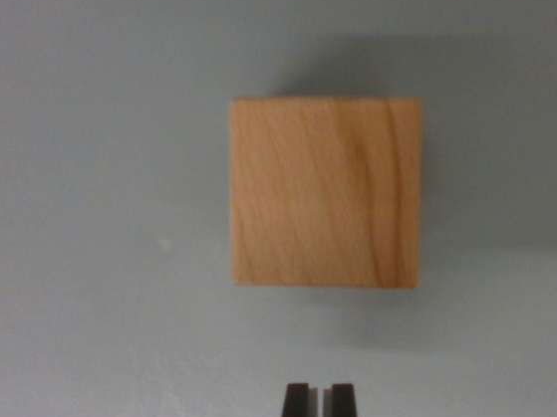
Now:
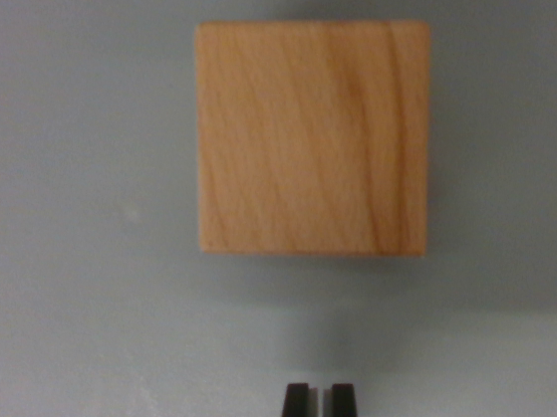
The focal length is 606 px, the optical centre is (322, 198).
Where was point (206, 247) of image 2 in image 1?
[237, 281]
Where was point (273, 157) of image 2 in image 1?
[293, 207]
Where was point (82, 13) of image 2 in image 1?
[123, 72]
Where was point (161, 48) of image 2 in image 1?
[191, 102]
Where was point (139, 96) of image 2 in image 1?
[172, 143]
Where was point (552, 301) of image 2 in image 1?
[527, 320]
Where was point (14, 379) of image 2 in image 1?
[59, 388]
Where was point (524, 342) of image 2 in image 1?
[503, 356]
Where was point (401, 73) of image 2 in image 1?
[397, 140]
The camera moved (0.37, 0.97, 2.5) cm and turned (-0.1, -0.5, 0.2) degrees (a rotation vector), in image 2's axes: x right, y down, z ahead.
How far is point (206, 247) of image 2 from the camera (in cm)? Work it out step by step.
Match in image 1: (237, 281)
Lens distortion: small
With the camera's turn undone = (237, 281) rotated by (0.1, 0.5, -0.2) degrees = (243, 280)
Parallax in x = 243 - 206 = 37 px
Pixels from centre = 243 - 322 = -79 px
Depth = (focal length * move right - pixels from centre * move ahead) / parallax = (606 * 0.37 - (-79) * 2.5) / 37 = (224.22 - (-197.5)) / 37 = 421.72 / 37 = 11.4 cm
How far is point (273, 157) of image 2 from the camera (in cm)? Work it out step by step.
Match in image 1: (293, 207)
Lens distortion: small
With the camera's turn undone = (293, 207) rotated by (0.1, 0.5, -0.2) degrees = (298, 206)
Parallax in y = 206 - 157 = 49 px
Pixels from centre = 206 - 198 = 8 px
Depth = (focal length * move down - pixels from centre * move ahead) / parallax = (606 * 0.97 - 8 * 2.5) / 49 = (587.82 - 20) / 49 = 567.82 / 49 = 11.6 cm
